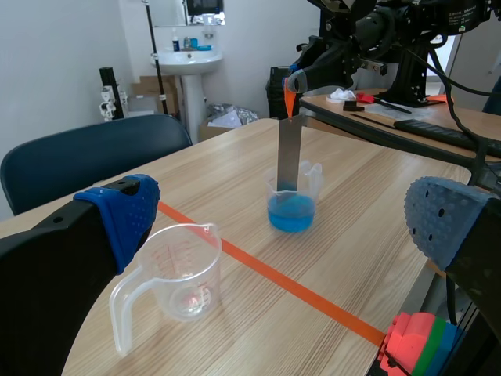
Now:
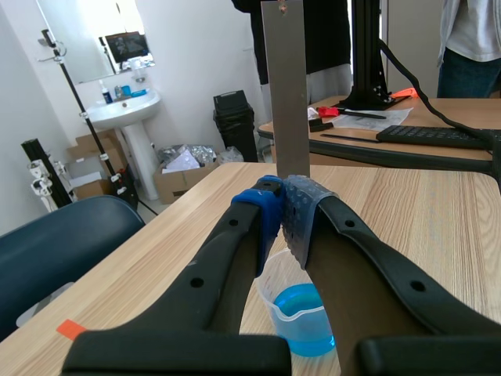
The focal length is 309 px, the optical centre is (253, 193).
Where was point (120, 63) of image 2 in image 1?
[191, 16]
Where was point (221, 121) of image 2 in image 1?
[271, 92]
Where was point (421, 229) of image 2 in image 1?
[394, 189]
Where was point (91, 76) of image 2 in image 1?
[165, 22]
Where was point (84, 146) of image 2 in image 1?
[145, 85]
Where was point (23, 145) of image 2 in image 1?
[100, 70]
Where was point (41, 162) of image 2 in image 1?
[111, 88]
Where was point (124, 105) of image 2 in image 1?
[189, 56]
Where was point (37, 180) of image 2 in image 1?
[105, 103]
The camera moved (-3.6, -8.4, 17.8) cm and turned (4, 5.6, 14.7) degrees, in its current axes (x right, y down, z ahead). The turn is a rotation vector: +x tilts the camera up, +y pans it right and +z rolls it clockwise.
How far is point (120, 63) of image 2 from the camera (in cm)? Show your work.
Match in image 1: (191, 16)
Lens distortion: small
With the camera's turn undone = (191, 16) rotated by (-4, -5.6, -14.7) degrees = (121, 63)
Shift in x = 121 − 120 = 1 px, too small to triangulate
Depth by eye ≈ 252.8 cm
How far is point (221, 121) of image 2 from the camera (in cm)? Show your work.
Match in image 1: (271, 92)
Lens distortion: small
With the camera's turn undone = (271, 92) rotated by (-4, -5.6, -14.7) degrees = (218, 117)
Shift in y = 117 − 121 = -4 px, too small to triangulate
Depth by eye ≈ 245.7 cm
